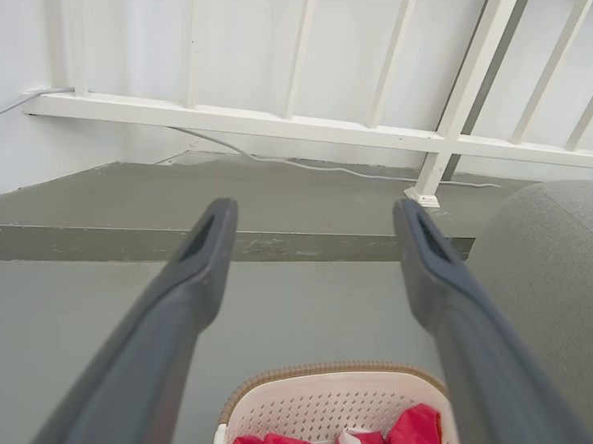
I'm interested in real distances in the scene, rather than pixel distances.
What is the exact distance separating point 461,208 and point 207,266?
1.018 meters

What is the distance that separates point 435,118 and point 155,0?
80.7cm

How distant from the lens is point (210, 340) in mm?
636

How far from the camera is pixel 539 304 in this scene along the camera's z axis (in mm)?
558

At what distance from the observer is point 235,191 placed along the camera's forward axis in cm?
86.4

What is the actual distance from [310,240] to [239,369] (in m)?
0.290

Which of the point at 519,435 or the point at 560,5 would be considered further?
the point at 560,5

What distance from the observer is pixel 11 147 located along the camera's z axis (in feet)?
2.206

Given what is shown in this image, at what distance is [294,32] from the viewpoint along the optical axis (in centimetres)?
91.8

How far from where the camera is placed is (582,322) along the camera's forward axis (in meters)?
0.495

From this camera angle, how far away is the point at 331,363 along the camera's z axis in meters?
0.484

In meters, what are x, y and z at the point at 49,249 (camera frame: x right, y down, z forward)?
(-0.431, 0.048, 0.686)

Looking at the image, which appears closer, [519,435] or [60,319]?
[519,435]

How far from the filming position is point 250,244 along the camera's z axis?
0.775 meters

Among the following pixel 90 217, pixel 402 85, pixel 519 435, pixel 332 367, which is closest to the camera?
pixel 519 435

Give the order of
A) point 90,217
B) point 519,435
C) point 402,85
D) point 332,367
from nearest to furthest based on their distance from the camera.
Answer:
point 519,435 < point 332,367 < point 90,217 < point 402,85

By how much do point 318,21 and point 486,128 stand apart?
1.912ft

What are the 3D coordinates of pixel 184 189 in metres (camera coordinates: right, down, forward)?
(-0.238, -0.069, 0.833)

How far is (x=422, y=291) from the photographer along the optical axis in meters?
0.082

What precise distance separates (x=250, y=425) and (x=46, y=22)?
681 mm

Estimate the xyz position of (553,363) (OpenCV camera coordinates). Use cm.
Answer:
(34.6, 19.1, 53.2)

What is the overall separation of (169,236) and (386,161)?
0.677 m

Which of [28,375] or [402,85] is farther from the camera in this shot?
[402,85]
